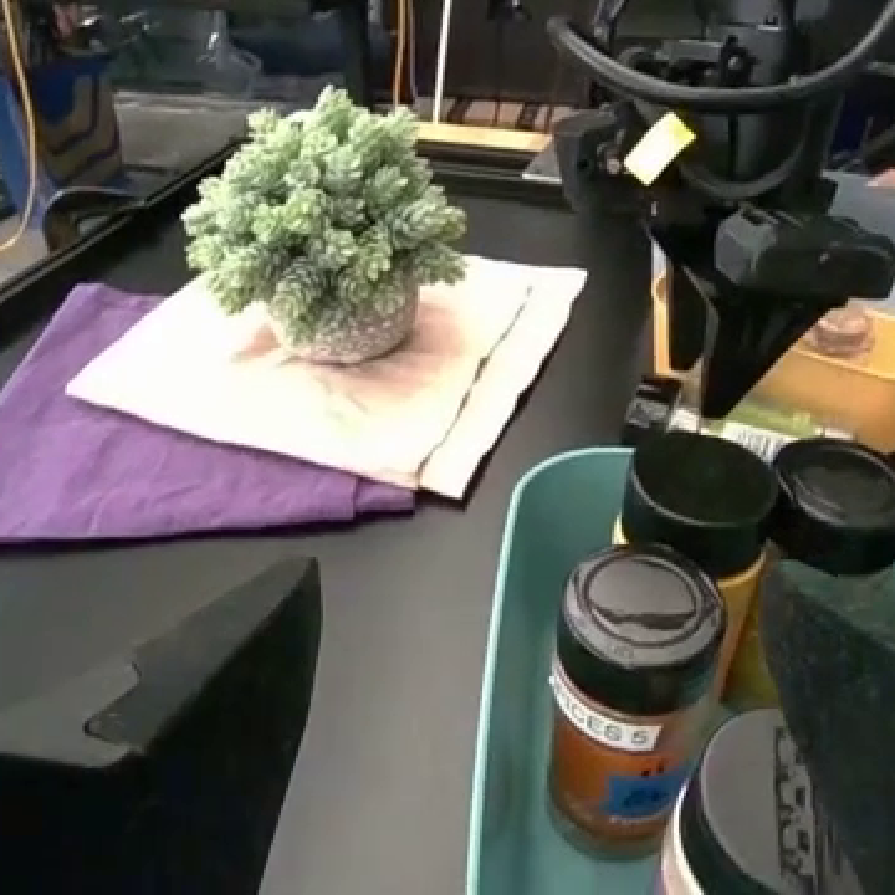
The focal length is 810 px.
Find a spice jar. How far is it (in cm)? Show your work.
Location: (642, 620)
Endpoints: (553, 687), (700, 715)
Size in the image = sqrt((700 - 553)**2 + (715 - 687)**2) = 150 px
Actual size ~ 4.0 cm
Depth = focal length * actual size / size in the image = 810 * 4.0 / 150 = 21.6 cm
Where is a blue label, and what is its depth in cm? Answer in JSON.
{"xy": [642, 794], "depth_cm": 23.6}
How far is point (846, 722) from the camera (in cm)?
8.1
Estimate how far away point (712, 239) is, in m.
0.347
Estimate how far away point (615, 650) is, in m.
0.206
